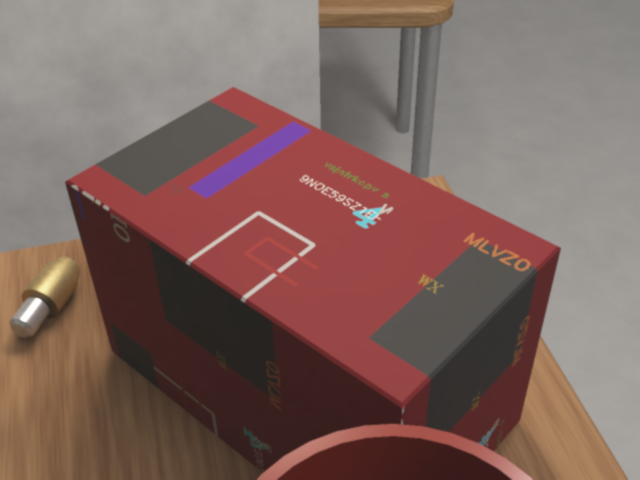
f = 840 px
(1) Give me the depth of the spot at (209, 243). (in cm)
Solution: 23.1 cm.
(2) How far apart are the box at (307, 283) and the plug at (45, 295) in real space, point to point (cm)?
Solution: 13.5 cm.
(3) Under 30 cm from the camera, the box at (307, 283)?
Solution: Yep.
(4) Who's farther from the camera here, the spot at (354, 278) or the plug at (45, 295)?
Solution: The plug at (45, 295).
